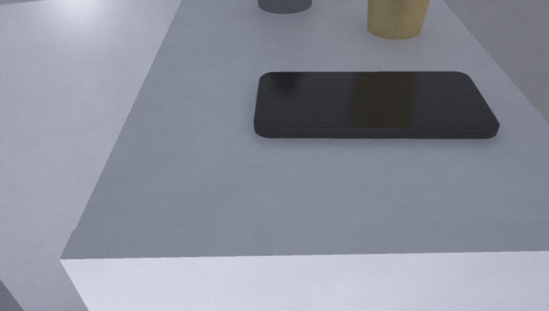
front-most of the point at <21, 303>, the phone @ <372, 105>: The phone @ <372, 105>.
depth of the point at <496, 301>: 220 mm.
distance from camera to the point at <181, 144>: 261 mm.
the point at <14, 46> depth estimate: 491 mm.
the point at <513, 128> depth value: 265 mm.
the point at <526, 110> range from camera: 280 mm.
the point at <28, 293> depth estimate: 747 mm.
3D distance between the phone @ <372, 105> and the point at <21, 303>: 770 mm.
